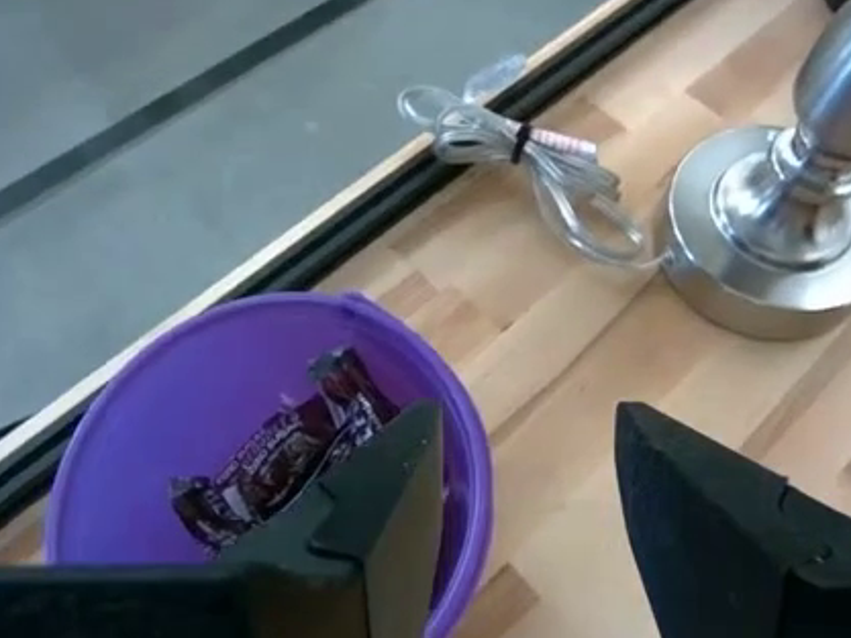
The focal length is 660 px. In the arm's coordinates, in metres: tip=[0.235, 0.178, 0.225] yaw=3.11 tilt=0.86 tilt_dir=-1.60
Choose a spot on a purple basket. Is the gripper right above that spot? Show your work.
Purple basket: at (186, 400)
Spot straight below the gripper: (497, 593)
Offset right in the picture ≈ -0.126 m
Offset up in the picture ≈ 0.062 m
Picture right, in the arm's axes = (cos(yaw), sin(yaw)) = (cos(3.11), sin(3.11)) = (-1.000, 0.032)
Picture up, in the arm's axes = (-sin(yaw), cos(yaw)) = (-0.032, -1.000)
Move = offset right × picture right + offset up × picture up = -0.126 × (-1.000, 0.032) + 0.062 × (-0.032, -1.000) = (0.124, -0.066) m
New position = tip + move = (0.235, 0.178) + (0.124, -0.066) = (0.359, 0.112) m
Length of the move = √(0.124² + (-0.066)²) = 0.140 m
Lined up (within 0.02 m)? 0.140 ≥ 0.02, so no
